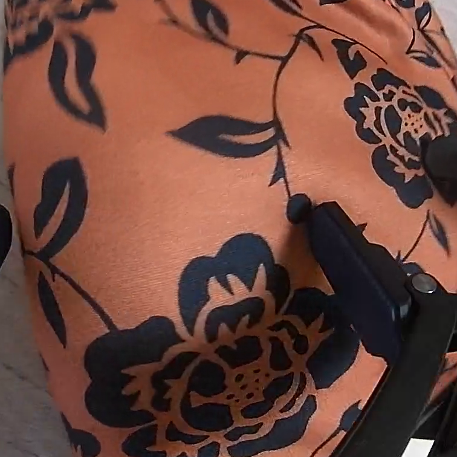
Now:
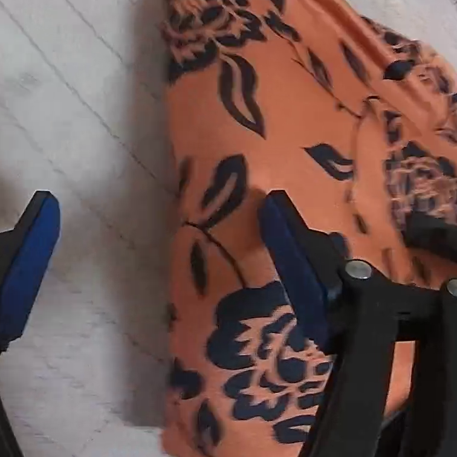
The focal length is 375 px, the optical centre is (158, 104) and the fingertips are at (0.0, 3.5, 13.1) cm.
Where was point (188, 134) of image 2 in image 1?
[13, 139]
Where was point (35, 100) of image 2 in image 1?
out of view
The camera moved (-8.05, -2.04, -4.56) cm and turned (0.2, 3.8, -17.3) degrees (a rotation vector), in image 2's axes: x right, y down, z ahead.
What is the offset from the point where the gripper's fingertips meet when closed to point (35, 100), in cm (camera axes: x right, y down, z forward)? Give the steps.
In image 1: out of view, so can't triangulate
Depth ≈ 19.3 cm
Right of the camera ≈ -6.6 cm
Down from the camera ≈ -0.2 cm
Offset = (right, down, depth) - fingertips = (-6.6, -0.2, 19.3) - (0.0, 3.5, 13.1) = (-6.6, -3.7, 6.2) cm
Is that point where the fingertips would close? no
